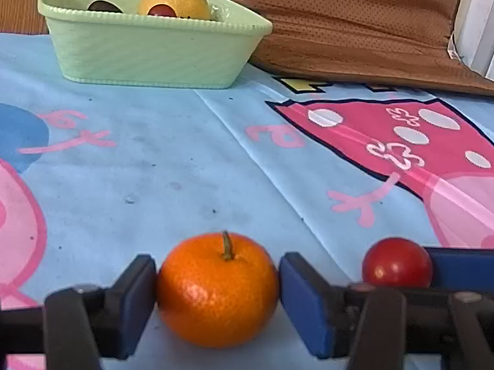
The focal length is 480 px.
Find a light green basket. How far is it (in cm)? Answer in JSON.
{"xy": [100, 47], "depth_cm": 30.5}
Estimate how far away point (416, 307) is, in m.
0.097
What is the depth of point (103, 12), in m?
0.288
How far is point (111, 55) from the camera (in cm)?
31.1
